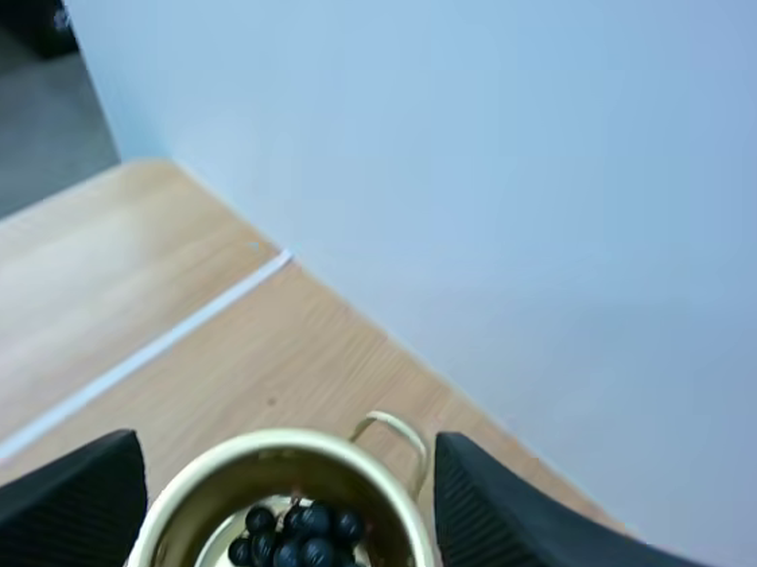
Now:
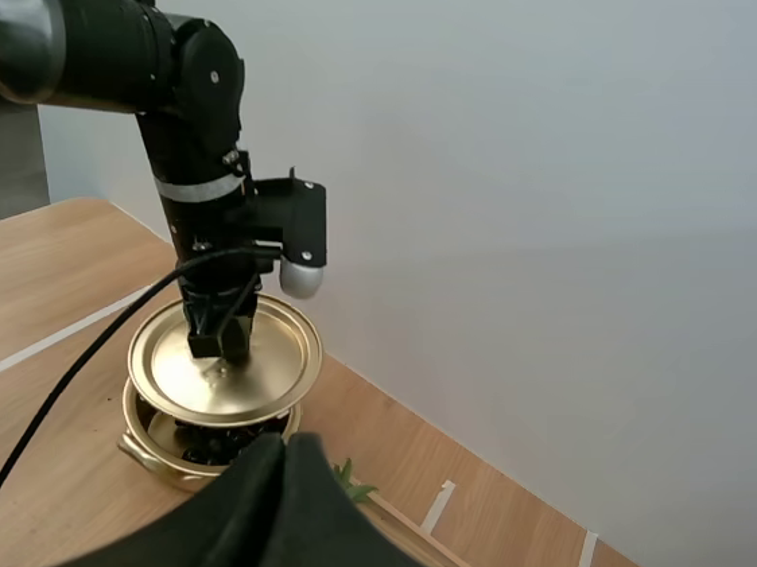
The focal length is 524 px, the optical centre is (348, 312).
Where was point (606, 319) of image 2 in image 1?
out of view
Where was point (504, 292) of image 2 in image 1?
out of view
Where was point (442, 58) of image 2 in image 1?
out of view
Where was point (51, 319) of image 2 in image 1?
[79, 367]
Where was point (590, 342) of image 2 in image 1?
out of view
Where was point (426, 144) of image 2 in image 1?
out of view
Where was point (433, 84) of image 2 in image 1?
out of view
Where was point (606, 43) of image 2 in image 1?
out of view
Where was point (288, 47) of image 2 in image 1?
out of view
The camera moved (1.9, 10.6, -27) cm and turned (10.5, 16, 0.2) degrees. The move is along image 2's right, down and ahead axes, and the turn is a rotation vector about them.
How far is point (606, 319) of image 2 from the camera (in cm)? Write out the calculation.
In image 1: out of view, so can't triangulate
Depth by eye ~ 47.6 cm
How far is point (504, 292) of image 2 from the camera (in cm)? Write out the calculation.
In image 1: out of view, so can't triangulate
Depth by eye ~ 51.9 cm
